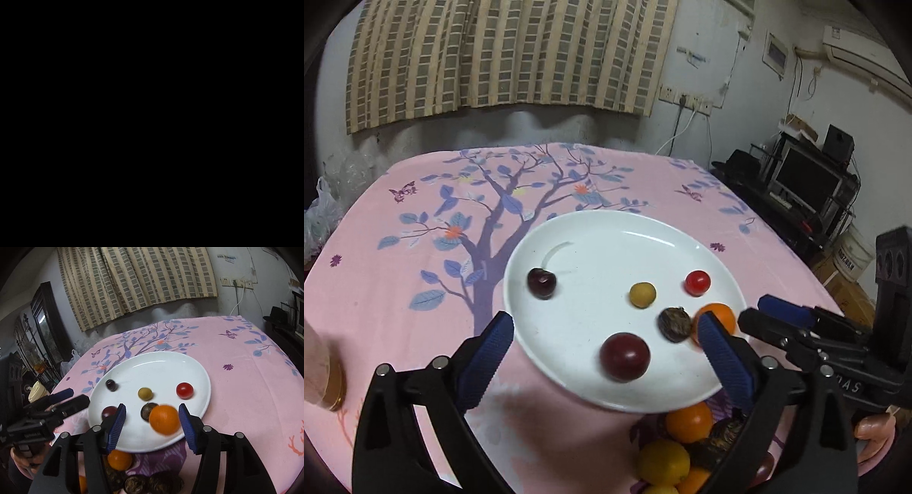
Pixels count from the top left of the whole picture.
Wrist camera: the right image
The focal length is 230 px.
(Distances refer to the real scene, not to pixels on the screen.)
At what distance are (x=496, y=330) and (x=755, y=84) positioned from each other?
1.644 m

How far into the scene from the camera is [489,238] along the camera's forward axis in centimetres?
27.3

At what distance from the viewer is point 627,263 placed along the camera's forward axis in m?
0.285

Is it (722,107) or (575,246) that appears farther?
(722,107)

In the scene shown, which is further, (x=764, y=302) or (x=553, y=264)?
(x=553, y=264)

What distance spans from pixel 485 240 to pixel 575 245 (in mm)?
117

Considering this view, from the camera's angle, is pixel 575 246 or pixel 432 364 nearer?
pixel 432 364

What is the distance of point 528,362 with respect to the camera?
0.565 feet

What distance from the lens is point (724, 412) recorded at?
6.18 inches

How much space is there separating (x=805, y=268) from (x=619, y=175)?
1.506ft

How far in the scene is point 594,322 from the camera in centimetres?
21.2

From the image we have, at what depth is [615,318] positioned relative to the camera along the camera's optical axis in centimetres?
22.1

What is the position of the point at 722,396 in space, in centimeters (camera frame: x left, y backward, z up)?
(-11.2, -17.0, -13.9)

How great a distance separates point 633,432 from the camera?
0.463 feet

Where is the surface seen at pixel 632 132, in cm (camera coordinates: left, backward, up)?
(-13.7, -103.0, 56.7)

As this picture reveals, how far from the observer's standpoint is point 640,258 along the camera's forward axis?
11.58 inches

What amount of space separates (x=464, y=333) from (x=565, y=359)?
98 mm
